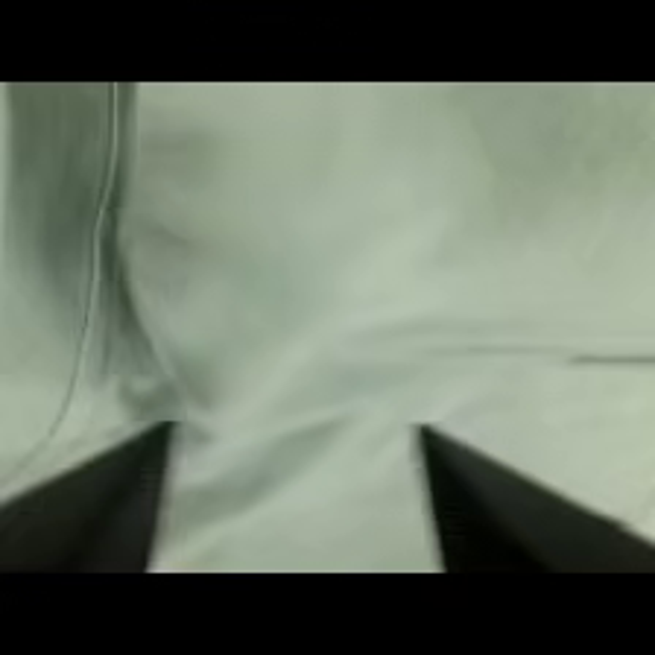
Of the two, the spot at pixel (551, 375) and the spot at pixel (179, 232), the one nearest the camera is the spot at pixel (179, 232).
The distance of the spot at pixel (71, 115) from the spot at pixel (647, 358) is about 256mm.
The spot at pixel (118, 285) sits 186mm from the camera.
The z-distance from the camera to the spot at pixel (445, 328) is 245mm.
